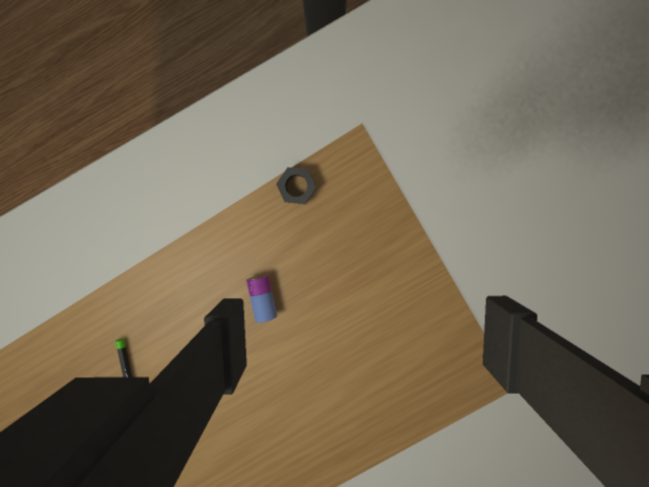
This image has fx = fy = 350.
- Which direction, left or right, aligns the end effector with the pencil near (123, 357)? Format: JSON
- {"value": "left"}
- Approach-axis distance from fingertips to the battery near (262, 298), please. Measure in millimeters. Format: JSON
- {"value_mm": 265}
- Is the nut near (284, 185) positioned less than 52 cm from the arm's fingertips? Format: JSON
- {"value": true}
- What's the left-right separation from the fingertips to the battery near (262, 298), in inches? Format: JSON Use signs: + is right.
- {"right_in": -3.5}
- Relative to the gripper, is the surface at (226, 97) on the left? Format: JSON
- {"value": true}
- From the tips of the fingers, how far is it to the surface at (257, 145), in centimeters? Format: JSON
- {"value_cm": 33.0}
